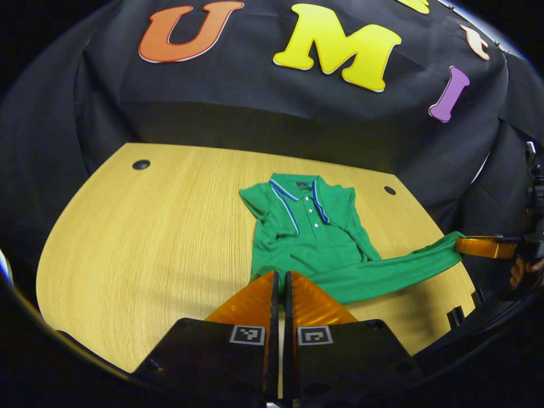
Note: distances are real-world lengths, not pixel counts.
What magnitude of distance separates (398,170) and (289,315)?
2.361ft

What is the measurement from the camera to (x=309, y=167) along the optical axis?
1.769 ft

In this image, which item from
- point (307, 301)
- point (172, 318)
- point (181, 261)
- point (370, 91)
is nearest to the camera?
point (307, 301)

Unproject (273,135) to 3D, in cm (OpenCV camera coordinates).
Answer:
(0.1, -22.4, 48.7)

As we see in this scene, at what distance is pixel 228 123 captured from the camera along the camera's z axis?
0.447 meters

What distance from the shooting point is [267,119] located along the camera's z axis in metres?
0.443

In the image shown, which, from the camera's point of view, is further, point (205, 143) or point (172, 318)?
point (205, 143)

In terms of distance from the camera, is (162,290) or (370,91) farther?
(370,91)

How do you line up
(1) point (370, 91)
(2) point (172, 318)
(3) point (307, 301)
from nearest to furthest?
(3) point (307, 301) < (2) point (172, 318) < (1) point (370, 91)

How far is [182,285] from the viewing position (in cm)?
23.2

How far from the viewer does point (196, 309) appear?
207 millimetres

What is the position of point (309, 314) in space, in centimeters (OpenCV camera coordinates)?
(1.9, 6.9, 8.2)

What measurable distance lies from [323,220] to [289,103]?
351 mm

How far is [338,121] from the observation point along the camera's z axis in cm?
44.8

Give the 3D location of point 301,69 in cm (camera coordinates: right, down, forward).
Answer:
(6.3, -38.2, 33.0)

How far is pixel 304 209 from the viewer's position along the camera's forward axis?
39.3 cm

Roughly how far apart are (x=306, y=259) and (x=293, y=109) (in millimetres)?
418

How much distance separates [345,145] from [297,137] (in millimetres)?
160

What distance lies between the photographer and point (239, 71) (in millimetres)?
333

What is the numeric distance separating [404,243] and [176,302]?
53.2cm

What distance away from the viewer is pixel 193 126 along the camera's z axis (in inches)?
17.41

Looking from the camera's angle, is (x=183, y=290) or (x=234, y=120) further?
(x=234, y=120)

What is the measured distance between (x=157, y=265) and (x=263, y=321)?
0.256m
